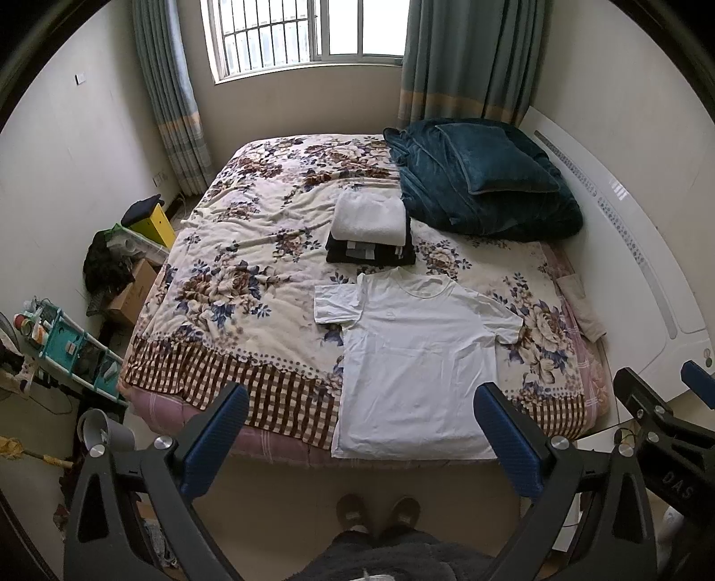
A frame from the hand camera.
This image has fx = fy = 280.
Looking through the camera, the point at (508, 110) is about 1377 mm away.
The estimated depth of the point at (459, 480) from the camera is 939 mm.
The distance from the camera to the point at (156, 139) comes out to 1453 mm.
The additional distance from the camera to the point at (336, 142), beyond the point at (395, 211), is 556 mm.
Measured in 3D, the distance from the point at (508, 110) to the point at (395, 211) is 1400 mm.
The point at (389, 300) sits 844 mm from the camera.
Looking through the camera, the point at (310, 257) is about 941 mm away.
